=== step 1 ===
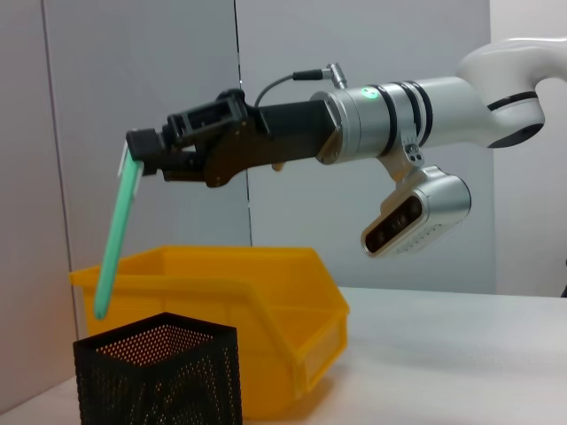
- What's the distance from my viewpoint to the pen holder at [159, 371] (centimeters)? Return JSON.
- {"result_cm": 29.0}
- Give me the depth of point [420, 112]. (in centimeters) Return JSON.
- {"result_cm": 39.9}
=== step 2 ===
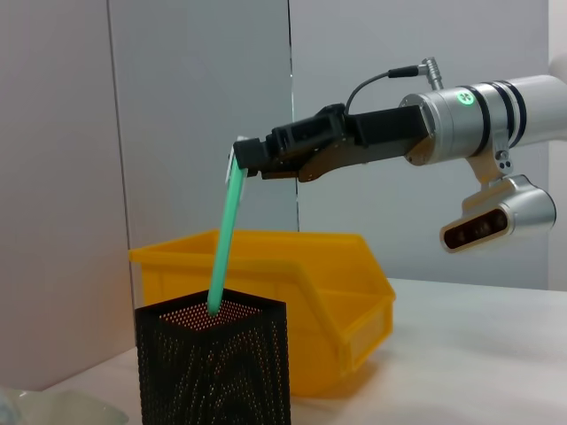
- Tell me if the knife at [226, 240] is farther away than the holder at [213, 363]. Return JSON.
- {"result": true}
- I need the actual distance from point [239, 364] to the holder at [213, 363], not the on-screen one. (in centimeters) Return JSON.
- {"result_cm": 2.0}
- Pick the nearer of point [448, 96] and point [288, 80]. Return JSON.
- {"result": "point [448, 96]"}
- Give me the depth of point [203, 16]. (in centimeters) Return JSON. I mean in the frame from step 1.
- {"result_cm": 80.7}
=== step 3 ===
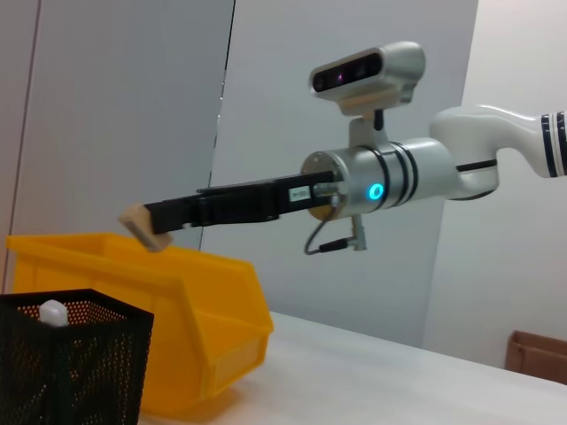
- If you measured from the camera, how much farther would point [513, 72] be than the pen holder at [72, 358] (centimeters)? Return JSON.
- {"result_cm": 223.1}
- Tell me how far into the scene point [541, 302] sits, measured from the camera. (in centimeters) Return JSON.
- {"result_cm": 261.2}
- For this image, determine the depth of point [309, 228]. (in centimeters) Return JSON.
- {"result_cm": 92.4}
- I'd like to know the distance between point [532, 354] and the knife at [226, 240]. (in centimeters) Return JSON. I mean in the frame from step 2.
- {"result_cm": 34.8}
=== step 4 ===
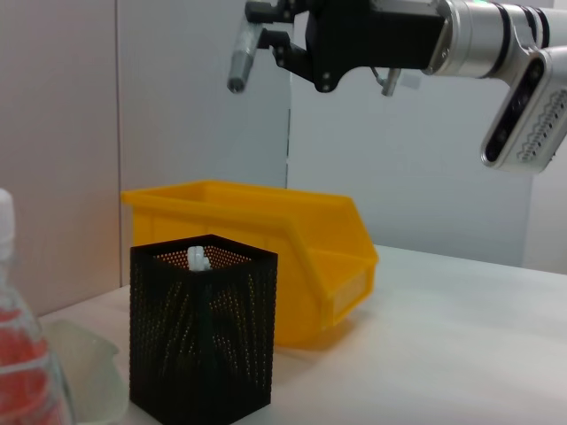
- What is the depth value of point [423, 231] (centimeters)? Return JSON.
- {"result_cm": 91.7}
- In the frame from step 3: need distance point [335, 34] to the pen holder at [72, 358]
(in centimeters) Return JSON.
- {"result_cm": 74.5}
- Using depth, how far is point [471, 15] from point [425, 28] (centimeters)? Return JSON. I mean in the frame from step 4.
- {"result_cm": 3.0}
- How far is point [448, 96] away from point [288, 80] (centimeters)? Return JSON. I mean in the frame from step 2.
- {"result_cm": 54.7}
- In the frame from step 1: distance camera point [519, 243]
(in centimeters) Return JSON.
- {"result_cm": 253.7}
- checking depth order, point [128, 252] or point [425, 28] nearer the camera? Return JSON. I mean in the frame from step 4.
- {"result": "point [425, 28]"}
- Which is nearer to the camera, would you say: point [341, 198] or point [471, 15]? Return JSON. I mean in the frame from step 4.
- {"result": "point [471, 15]"}
